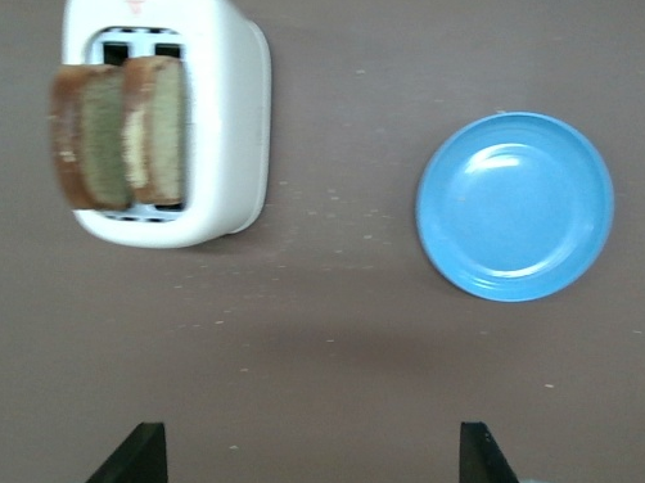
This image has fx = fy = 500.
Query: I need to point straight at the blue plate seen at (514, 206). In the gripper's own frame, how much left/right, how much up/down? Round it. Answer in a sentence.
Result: Move 19 centimetres right and 7 centimetres up.
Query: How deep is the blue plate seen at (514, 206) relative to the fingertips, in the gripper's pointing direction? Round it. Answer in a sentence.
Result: The blue plate is 38 centimetres ahead.
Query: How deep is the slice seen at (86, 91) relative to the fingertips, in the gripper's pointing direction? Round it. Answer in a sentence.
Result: The slice seen at (86, 91) is 18 centimetres ahead.
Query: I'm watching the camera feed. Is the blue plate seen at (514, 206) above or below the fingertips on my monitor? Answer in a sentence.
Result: In the image, the blue plate seen at (514, 206) is above the fingertips.
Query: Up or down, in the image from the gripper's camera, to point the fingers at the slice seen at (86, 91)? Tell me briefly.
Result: Up, as the camera sees it.
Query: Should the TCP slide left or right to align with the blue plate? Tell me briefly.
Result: Going by the photo, right.
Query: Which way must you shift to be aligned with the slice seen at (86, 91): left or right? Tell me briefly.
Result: Left, judging by the image.
